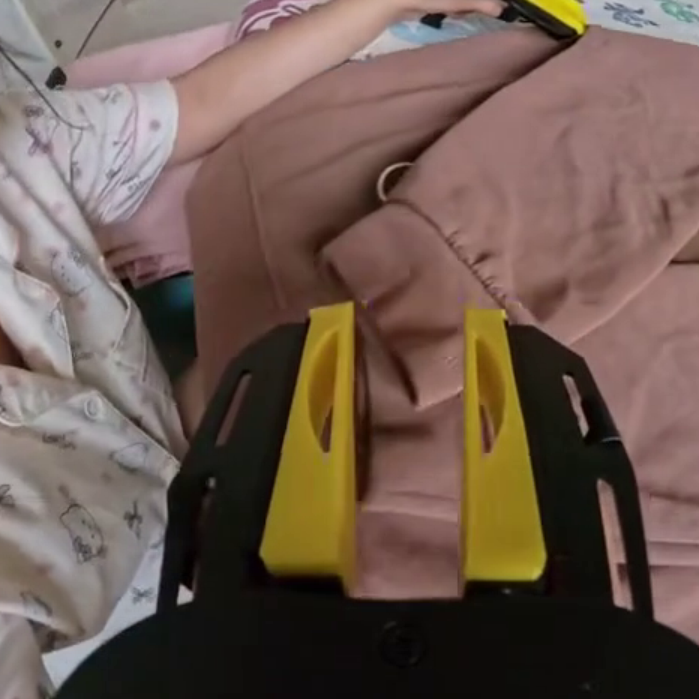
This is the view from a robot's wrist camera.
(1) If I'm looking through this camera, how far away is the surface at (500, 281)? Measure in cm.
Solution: 27.9 cm
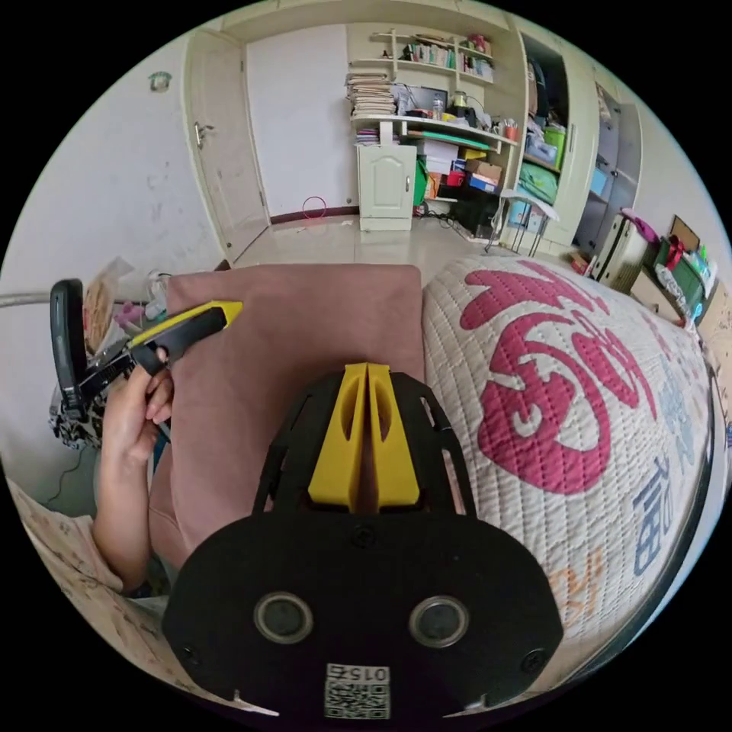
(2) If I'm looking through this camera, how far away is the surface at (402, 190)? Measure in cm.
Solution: 165.3 cm
